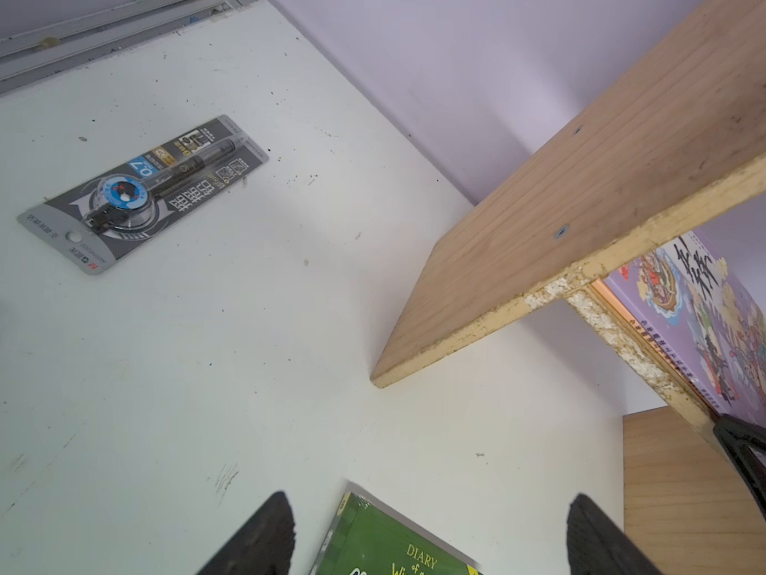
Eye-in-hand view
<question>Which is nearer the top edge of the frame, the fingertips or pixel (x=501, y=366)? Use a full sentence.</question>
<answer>Pixel (x=501, y=366) is closer to the top edge than the fingertips.</answer>
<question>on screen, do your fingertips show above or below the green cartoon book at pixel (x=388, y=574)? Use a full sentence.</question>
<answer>In the picture, the fingertips are above the green cartoon book at pixel (x=388, y=574).</answer>
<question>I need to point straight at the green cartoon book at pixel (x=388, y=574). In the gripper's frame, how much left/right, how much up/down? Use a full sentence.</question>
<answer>To center the green cartoon book at pixel (x=388, y=574) on the tool axis, the gripper moves 3.2 cm left and 21.4 cm down.</answer>
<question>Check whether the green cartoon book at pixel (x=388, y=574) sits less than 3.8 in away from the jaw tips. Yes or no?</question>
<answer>No</answer>
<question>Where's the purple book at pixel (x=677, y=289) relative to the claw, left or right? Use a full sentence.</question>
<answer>Horizontally, the purple book at pixel (x=677, y=289) is offset from the gripper to the right.</answer>
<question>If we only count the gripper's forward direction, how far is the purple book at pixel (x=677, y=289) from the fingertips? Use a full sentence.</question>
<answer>Counting only the direction the gripper points, the purple book at pixel (x=677, y=289) is ahead of the jaw tips by 15.8 cm.</answer>
